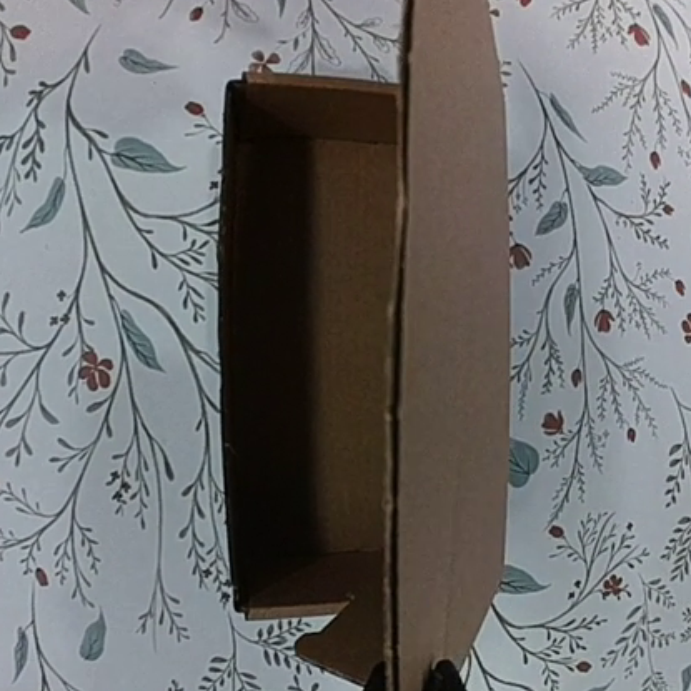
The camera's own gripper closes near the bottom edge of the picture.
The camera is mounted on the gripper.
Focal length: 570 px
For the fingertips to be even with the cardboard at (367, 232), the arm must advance 6.6in.
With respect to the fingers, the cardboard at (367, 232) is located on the left.
